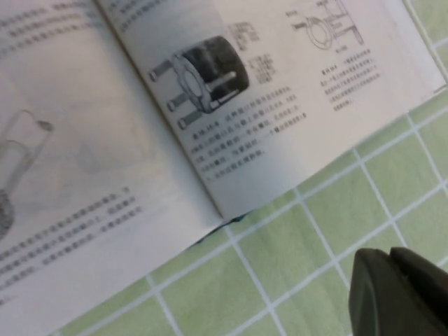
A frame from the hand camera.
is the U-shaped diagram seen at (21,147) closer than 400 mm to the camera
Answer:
Yes
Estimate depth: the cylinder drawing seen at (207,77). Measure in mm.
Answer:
192 mm
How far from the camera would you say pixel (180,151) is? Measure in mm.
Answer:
202 mm
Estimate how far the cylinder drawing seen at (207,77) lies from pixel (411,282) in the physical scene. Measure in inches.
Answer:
5.1 in
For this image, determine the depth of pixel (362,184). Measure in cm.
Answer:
25.6 cm
